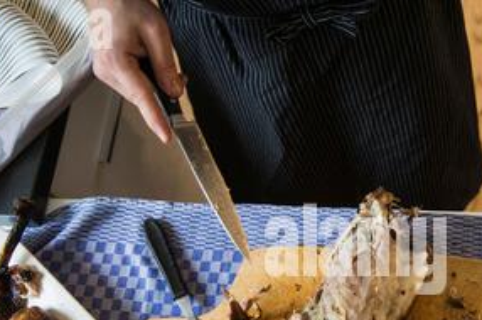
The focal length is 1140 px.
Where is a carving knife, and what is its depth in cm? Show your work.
Location: (201, 164)
Opposite edges: (145, 61), (250, 258)
Apparent span = sqrt((250 - 145)^2 + (258 - 61)^2) = 223 px
Real span: about 26.0 cm
Depth = focal length * real span / apparent span = 1140 * 26.0 / 223 = 132.9 cm
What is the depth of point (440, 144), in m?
1.515
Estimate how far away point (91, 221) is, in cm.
139.7
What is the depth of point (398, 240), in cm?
128.7
